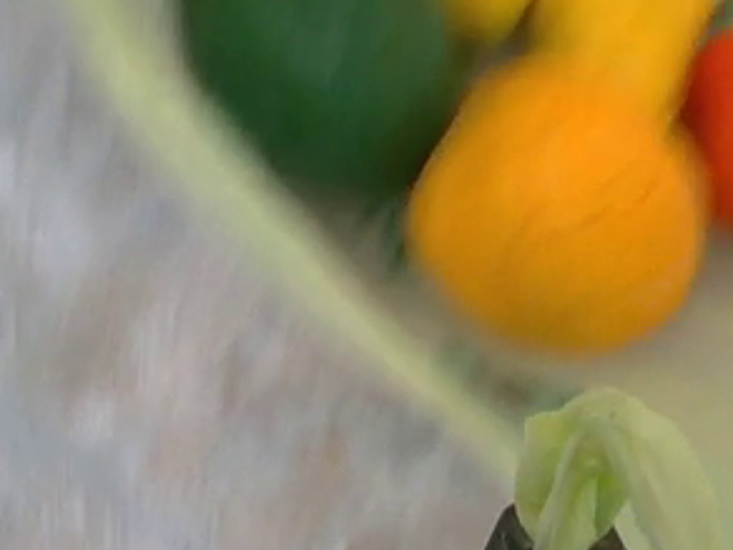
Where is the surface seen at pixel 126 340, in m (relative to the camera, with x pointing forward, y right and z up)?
(0.247, -0.056, -0.015)

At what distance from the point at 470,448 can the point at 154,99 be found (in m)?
0.123

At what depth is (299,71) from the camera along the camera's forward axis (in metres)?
0.227

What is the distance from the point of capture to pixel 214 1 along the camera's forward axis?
23.4 cm

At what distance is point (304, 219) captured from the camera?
269 millimetres

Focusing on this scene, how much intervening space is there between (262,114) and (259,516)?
0.094m

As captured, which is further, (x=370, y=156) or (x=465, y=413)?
(x=465, y=413)

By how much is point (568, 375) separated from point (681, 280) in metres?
0.045

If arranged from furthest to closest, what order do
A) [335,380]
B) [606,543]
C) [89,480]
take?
[335,380]
[89,480]
[606,543]

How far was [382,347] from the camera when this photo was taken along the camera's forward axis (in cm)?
26.2

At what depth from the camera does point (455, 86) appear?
0.247 metres

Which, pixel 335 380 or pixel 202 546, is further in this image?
pixel 335 380

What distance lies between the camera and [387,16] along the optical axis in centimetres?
22.8

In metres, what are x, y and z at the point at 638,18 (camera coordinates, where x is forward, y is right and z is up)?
(0.260, 0.075, 0.071)

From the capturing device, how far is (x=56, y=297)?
246 millimetres

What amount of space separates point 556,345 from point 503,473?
3.9 cm

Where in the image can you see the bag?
(588, 473)

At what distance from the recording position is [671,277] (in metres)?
0.239
